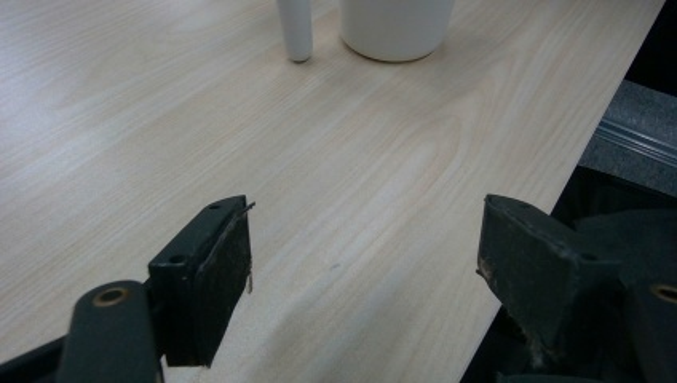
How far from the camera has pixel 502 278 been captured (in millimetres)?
89

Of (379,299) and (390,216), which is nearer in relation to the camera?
(379,299)

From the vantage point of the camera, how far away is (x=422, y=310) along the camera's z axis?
130mm

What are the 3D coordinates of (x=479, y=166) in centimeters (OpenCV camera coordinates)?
(6.9, -1.2, 17.0)

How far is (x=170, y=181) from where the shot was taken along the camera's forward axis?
0.165m

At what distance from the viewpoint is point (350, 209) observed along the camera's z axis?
0.156 meters

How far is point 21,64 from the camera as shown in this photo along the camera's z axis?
220 mm

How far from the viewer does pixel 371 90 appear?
20.4 centimetres

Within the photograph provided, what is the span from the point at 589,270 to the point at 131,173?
183 millimetres

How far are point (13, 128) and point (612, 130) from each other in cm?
130.8

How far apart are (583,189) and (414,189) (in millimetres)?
229

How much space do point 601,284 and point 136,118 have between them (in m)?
0.213

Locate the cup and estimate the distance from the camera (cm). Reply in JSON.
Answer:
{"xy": [395, 26], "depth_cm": 19.8}

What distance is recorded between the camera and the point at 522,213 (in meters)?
0.087

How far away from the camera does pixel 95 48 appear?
9.10 inches

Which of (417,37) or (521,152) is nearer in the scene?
(521,152)

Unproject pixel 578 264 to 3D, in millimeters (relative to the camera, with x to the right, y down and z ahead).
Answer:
(46, 14, 65)

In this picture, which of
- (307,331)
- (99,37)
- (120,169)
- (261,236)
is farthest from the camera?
(99,37)
